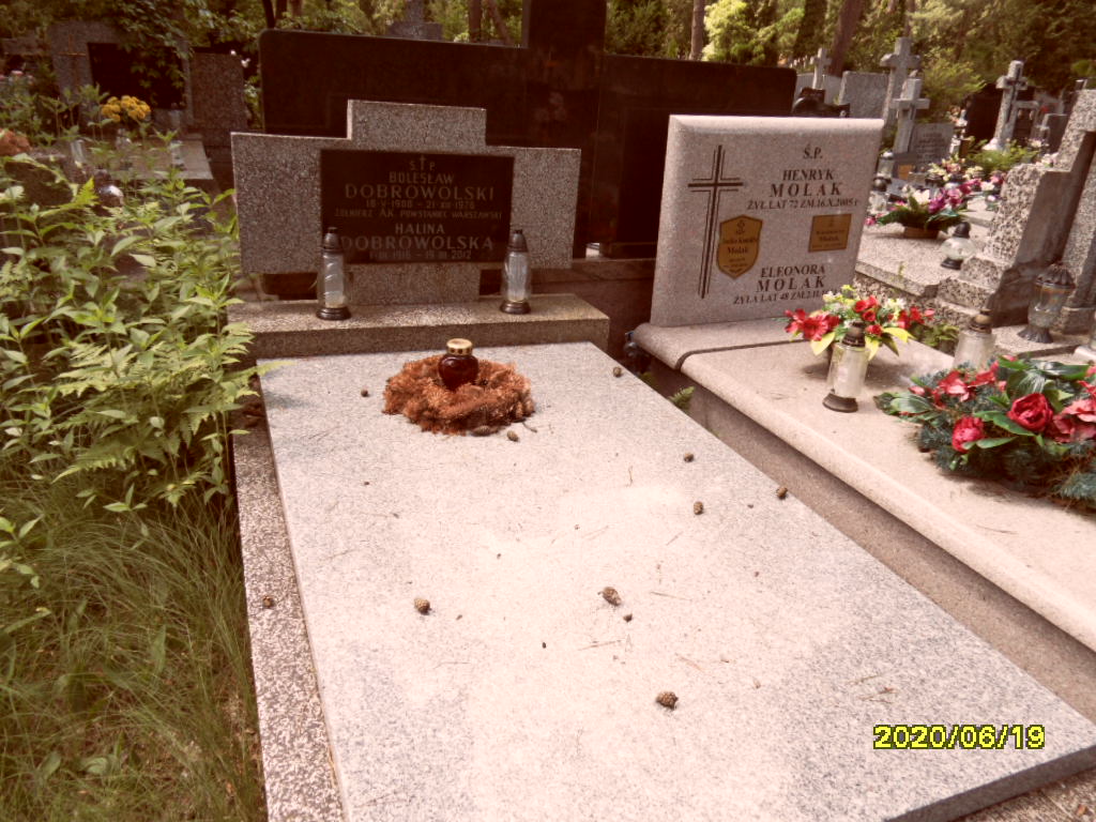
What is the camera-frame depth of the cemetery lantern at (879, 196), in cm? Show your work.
Edge pixels: (883, 177), (875, 216)
Physical size across the line of sight ~ 27.8 cm
Size in the image = sqrt((883 - 875)**2 + (216 - 177)**2) = 40 px
Focal length ~ 760 px
Depth = focal length * physical size / size in the image = 760 * 27.8 / 40 = 528.2 cm
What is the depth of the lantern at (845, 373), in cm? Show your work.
Edge pixels: (857, 321), (839, 412)
Physical size across the line of sight ~ 24.1 cm
Size in the image = sqrt((857 - 839)**2 + (412 - 321)**2) = 93 px
Depth = focal length * physical size / size in the image = 760 * 24.1 / 93 = 196.9 cm
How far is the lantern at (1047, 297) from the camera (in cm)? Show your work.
Edge pixels: (1063, 264), (1029, 341)
Physical size across the line of sight ~ 31.3 cm
Size in the image = sqrt((1063 - 1029)**2 + (341 - 264)**2) = 84 px
Depth = focal length * physical size / size in the image = 760 * 31.3 / 84 = 283.2 cm
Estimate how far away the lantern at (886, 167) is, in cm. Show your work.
Edge pixels: (888, 149), (883, 179)
Physical size across the line of sight ~ 29.9 cm
Size in the image = sqrt((888 - 883)**2 + (179 - 149)**2) = 30 px
Depth = focal length * physical size / size in the image = 760 * 29.9 / 30 = 757.5 cm
